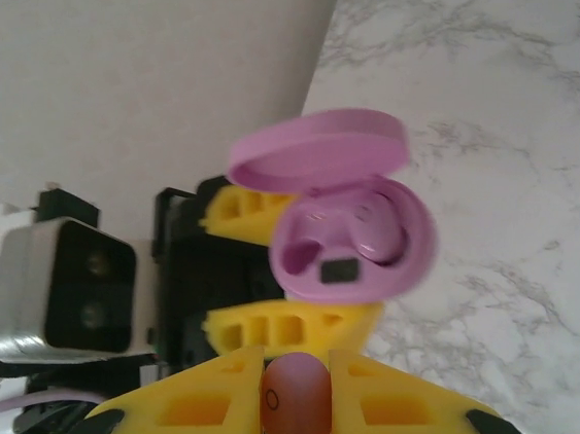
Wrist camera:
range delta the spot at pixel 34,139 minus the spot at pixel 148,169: -10.0 centimetres
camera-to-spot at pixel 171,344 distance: 16.5 centimetres
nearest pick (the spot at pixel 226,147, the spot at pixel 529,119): The spot at pixel 529,119
